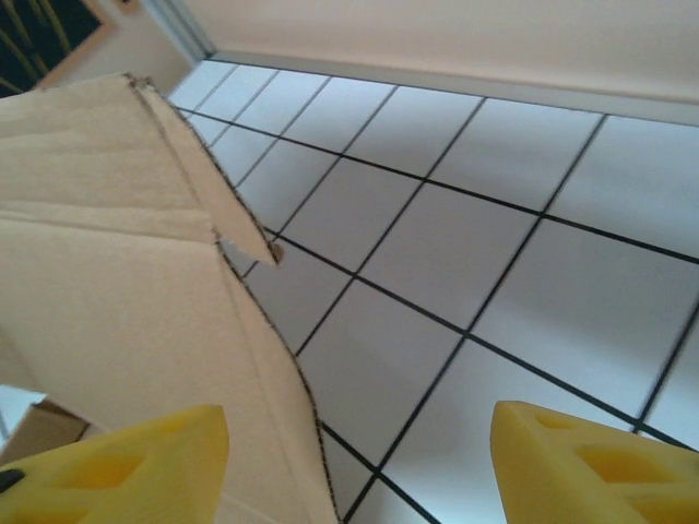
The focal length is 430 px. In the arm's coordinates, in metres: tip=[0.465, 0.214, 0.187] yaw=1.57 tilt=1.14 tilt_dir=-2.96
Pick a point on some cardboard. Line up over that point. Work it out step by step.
Cardboard: pixel (45, 419)
Going straight down, the gripper lands at: (485, 517)
Offset right in the image ≈ -0.301 m
Offset up in the image ≈ 0.073 m
Image right, in the arm's axes = (cos(yaw), sin(yaw)) = (cos(1.57), sin(1.57)) = (0.001, 1.000)
Image up, in the arm's axes = (-sin(yaw), cos(yaw)) = (-1.000, 0.001)
Move = offset right × image right + offset up × image up = -0.301 × (0.001, 1.000) + 0.073 × (-1.000, 0.001) = (-0.073, -0.301) m
Target = tip + move = (0.465, 0.214) + (-0.073, -0.301) = (0.392, -0.087) m
Length of the move = √((-0.073)² + (-0.301)²) = 0.310 m
Already lined up (within 0.02 m)? 0.310 ≥ 0.02, so no
